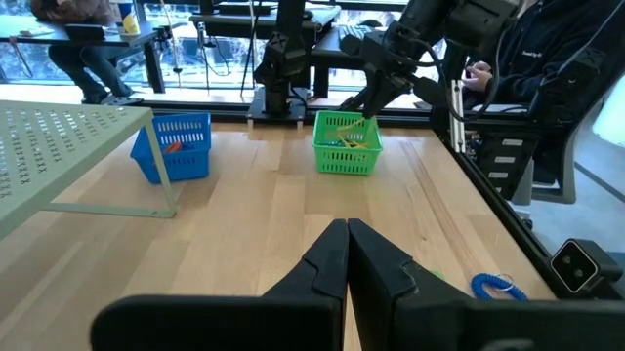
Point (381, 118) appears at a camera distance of 28 inches.
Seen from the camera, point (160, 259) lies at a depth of 14 inches.
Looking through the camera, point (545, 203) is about 73 inches away.
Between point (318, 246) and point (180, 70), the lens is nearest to point (318, 246).
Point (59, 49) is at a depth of 85 inches.
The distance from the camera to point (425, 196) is 19 inches.
